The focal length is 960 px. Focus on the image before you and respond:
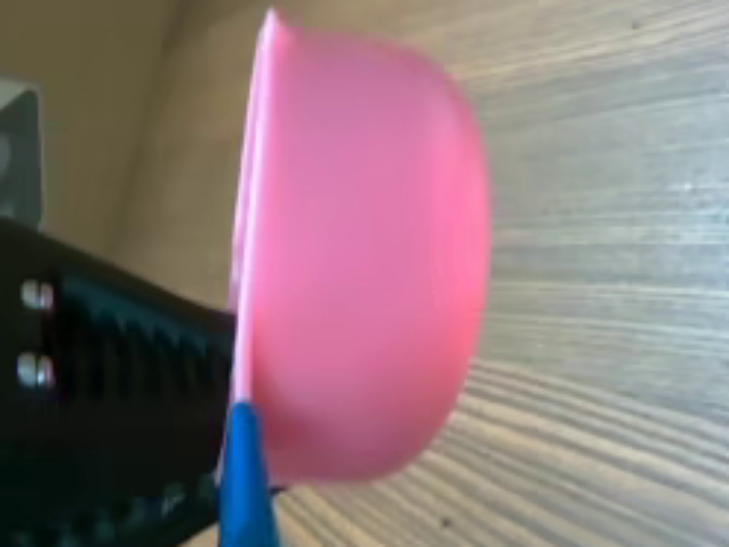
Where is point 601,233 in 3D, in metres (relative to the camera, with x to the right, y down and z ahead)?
(0.081, -0.014, 0.365)

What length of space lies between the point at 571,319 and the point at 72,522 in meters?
0.251

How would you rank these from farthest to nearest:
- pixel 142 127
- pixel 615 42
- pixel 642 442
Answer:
pixel 142 127 → pixel 615 42 → pixel 642 442

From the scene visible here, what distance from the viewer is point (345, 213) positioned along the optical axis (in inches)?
4.98

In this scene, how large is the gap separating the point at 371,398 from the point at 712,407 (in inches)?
8.22

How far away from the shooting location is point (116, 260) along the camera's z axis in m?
0.830

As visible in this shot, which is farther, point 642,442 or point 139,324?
point 642,442

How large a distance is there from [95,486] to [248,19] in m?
0.617

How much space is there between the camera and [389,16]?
0.538m

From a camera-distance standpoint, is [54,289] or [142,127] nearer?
[54,289]

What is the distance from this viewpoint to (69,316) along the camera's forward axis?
16.5cm

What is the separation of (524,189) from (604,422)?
0.107m

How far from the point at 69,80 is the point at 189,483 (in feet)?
2.422

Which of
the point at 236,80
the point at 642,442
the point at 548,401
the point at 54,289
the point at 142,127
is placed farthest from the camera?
the point at 142,127

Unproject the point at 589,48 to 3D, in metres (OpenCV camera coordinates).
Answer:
(0.084, -0.088, 0.398)

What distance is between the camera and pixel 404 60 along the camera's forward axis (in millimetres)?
142

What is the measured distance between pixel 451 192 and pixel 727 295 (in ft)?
0.683

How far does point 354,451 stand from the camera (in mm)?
129

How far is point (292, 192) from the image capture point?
4.94 inches

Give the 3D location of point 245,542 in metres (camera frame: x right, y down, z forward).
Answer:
(-0.013, 0.030, 0.104)

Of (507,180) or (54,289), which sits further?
(507,180)

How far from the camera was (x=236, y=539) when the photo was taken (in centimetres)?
10.5

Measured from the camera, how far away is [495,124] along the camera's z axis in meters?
0.433
